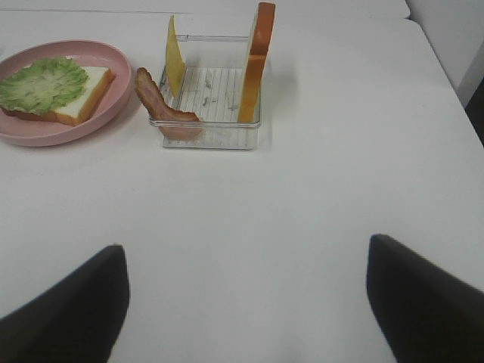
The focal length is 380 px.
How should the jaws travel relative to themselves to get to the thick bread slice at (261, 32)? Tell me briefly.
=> 29 mm to the right, 63 mm up and 349 mm forward, relative to the hand.
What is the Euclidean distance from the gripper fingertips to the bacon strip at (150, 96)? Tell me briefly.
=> 354 mm in a straight line.
